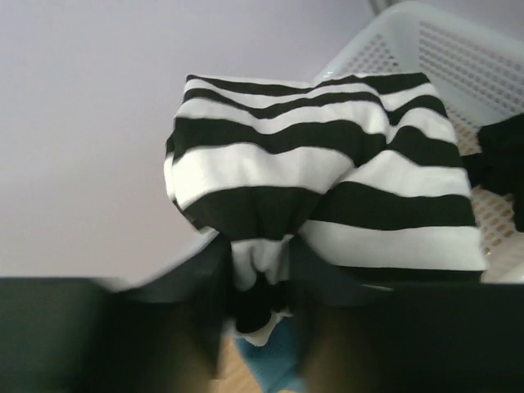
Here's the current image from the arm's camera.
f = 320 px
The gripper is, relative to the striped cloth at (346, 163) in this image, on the left.
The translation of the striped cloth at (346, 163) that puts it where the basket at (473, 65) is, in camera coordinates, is 9 in right, 6 in up and 10 in forward.
